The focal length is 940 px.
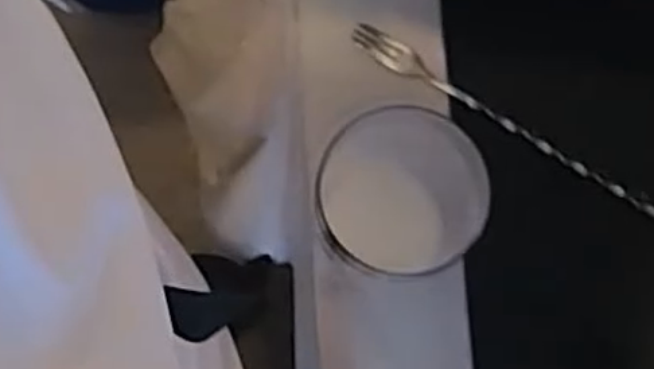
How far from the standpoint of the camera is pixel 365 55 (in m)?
0.623

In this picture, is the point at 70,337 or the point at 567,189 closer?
the point at 70,337

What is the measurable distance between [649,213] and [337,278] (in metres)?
0.207

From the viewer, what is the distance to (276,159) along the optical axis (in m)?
0.639

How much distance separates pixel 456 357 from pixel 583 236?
4.59 inches

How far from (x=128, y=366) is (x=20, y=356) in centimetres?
2.9

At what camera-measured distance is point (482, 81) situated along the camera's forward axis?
0.617 m

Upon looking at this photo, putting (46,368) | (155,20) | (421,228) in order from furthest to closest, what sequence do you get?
(155,20) → (421,228) → (46,368)

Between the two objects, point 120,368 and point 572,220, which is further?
point 572,220

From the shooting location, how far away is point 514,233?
2.012 ft

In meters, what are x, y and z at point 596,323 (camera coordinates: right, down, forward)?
(0.172, 0.089, 0.602)

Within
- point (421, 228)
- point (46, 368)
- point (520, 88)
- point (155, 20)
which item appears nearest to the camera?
point (46, 368)

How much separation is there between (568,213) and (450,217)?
0.102 metres

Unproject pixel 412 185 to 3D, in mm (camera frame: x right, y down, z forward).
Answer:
(51, 0, 558)

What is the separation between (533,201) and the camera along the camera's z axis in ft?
2.019

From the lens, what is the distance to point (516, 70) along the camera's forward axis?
61.8 cm

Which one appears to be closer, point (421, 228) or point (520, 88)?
point (421, 228)

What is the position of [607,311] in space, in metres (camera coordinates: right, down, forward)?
(0.179, 0.081, 0.604)

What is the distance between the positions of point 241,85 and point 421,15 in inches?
5.14

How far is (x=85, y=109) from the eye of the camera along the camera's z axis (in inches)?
10.02

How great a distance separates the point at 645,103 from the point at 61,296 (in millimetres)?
497

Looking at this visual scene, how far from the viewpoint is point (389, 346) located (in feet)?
1.916

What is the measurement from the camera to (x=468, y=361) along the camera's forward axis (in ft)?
1.903
